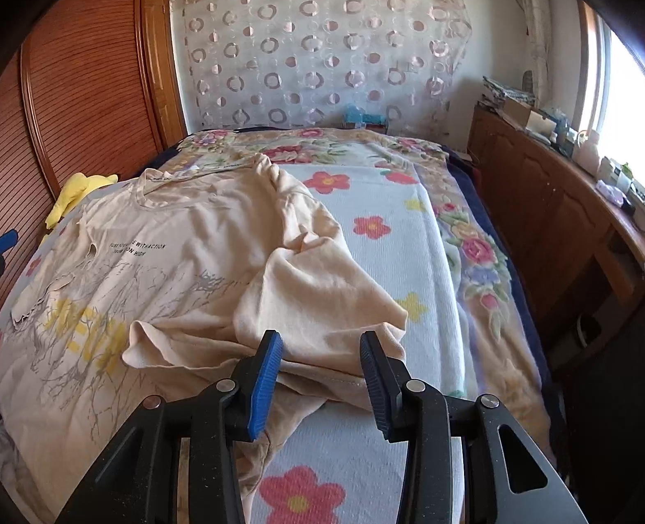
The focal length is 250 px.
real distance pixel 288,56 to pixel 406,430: 203 cm
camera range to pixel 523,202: 98 cm
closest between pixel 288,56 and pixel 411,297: Pixel 411,297
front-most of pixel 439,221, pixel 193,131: Pixel 439,221
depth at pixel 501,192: 118 cm
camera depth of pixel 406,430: 6 cm
